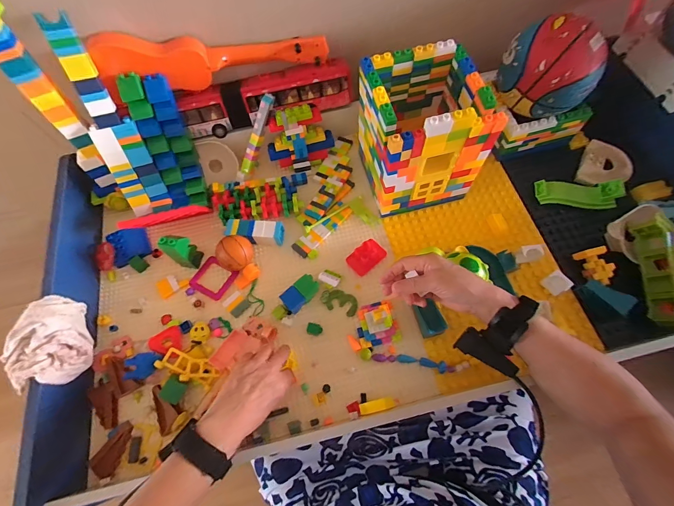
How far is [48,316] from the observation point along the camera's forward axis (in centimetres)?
44.7

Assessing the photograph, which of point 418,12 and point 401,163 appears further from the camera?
point 418,12

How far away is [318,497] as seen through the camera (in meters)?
0.523

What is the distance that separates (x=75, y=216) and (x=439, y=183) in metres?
0.625

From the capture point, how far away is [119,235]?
1.927 feet

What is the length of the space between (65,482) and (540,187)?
0.851 meters

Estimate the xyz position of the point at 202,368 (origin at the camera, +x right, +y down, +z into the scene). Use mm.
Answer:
(-203, 174, 490)

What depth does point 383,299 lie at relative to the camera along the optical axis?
20.82 inches

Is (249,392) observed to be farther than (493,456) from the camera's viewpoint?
No

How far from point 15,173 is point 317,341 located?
2.527ft

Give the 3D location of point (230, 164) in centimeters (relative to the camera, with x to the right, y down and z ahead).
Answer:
(-21.0, -17.5, 64.5)

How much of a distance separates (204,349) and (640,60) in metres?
0.938

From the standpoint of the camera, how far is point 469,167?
20.30 inches

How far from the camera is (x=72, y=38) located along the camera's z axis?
43.9 centimetres

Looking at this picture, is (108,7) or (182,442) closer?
(182,442)

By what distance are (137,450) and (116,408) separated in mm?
70

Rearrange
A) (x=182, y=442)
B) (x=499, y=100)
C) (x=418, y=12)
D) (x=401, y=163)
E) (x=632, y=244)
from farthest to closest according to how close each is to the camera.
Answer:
1. (x=418, y=12)
2. (x=499, y=100)
3. (x=632, y=244)
4. (x=401, y=163)
5. (x=182, y=442)

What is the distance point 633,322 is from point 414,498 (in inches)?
16.11

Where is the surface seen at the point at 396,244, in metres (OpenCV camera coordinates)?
(0.105, -0.014, 0.576)

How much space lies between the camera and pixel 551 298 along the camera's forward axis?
1.670 feet

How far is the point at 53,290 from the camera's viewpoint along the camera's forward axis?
1.584ft

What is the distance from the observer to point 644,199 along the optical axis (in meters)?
0.603

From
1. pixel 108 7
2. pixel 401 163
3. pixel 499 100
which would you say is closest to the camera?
pixel 401 163
